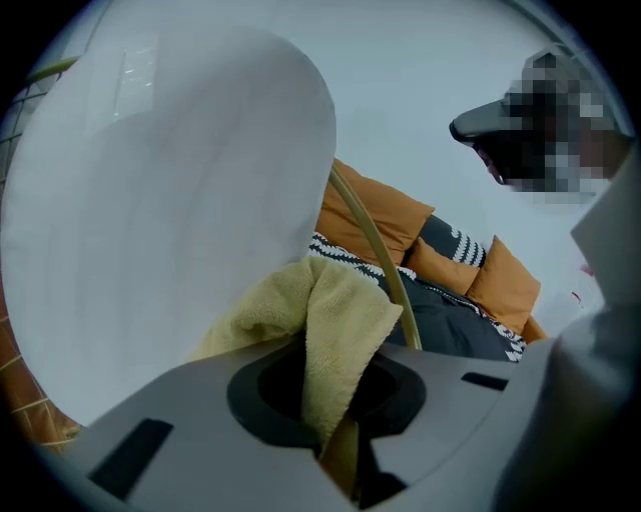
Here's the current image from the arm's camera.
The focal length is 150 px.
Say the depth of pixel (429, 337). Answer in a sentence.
In camera coordinates, pixel (429, 337) has a depth of 35.3cm.
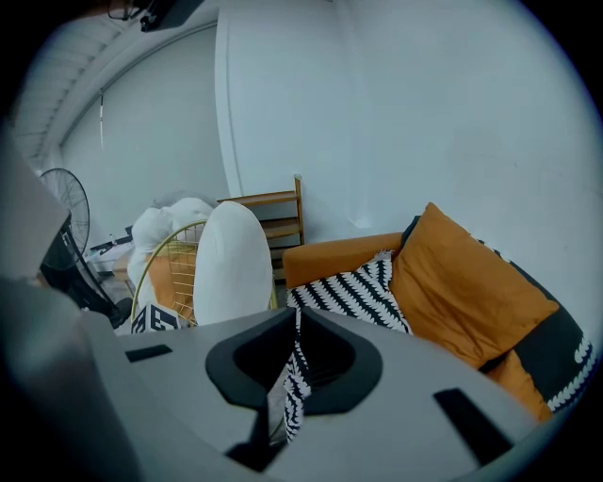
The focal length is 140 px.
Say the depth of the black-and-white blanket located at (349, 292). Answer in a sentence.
In camera coordinates, the black-and-white blanket located at (349, 292) has a depth of 52.5cm.
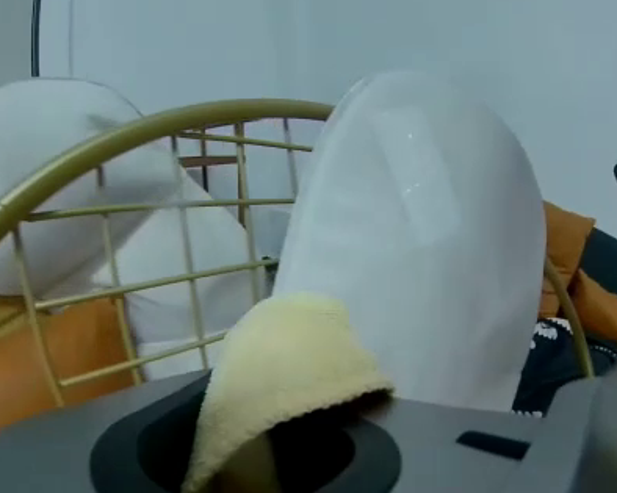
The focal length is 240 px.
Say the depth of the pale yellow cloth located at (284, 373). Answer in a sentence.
In camera coordinates, the pale yellow cloth located at (284, 373) has a depth of 7.4cm.
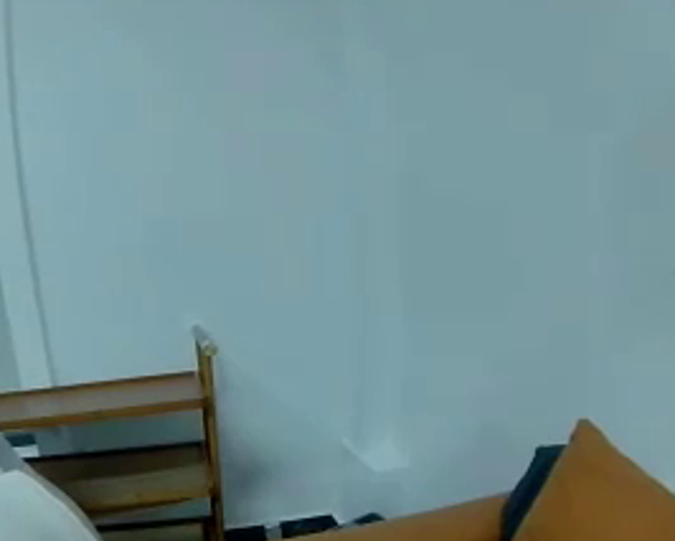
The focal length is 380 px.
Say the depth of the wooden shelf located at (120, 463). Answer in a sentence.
In camera coordinates, the wooden shelf located at (120, 463) has a depth of 84.6cm.
